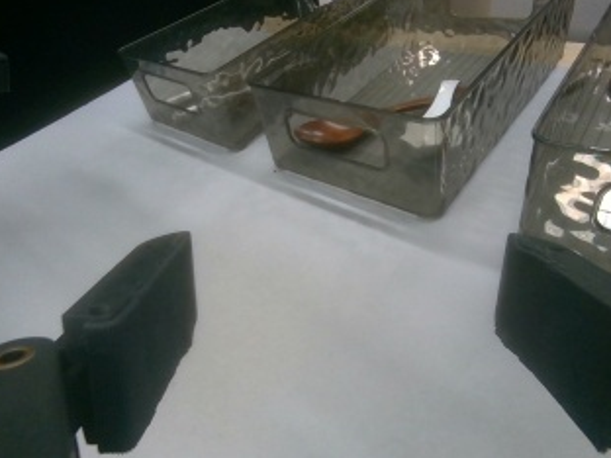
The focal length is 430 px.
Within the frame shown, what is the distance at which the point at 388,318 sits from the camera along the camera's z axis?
235 mm

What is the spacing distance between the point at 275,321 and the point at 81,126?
0.391 metres

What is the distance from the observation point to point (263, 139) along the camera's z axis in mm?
395

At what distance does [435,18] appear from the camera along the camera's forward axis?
44.8cm

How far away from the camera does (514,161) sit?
0.306 meters

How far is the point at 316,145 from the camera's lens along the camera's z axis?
34.2cm

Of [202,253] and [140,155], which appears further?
[140,155]

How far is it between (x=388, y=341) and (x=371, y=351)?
0.43 inches

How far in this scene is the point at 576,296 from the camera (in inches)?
2.55

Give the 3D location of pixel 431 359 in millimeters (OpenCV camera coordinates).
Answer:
(63, 65, 213)

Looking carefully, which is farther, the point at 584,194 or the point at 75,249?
the point at 75,249

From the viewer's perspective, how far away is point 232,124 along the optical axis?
1.216 feet

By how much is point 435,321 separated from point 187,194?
0.742ft

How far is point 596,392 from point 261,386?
0.181 m

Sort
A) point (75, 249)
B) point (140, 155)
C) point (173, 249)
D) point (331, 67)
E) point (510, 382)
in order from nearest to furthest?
point (173, 249)
point (510, 382)
point (75, 249)
point (331, 67)
point (140, 155)

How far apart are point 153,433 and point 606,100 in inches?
15.48

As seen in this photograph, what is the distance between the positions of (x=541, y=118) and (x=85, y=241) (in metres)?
0.326

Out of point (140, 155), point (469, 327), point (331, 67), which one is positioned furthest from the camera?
point (140, 155)

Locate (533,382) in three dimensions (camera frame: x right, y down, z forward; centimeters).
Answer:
(10.5, 7.1, 19.5)

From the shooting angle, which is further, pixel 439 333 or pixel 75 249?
pixel 75 249

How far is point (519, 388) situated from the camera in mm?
194

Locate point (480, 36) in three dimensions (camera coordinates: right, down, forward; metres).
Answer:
(0.179, -0.197, 0.430)

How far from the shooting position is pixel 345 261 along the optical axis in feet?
0.889
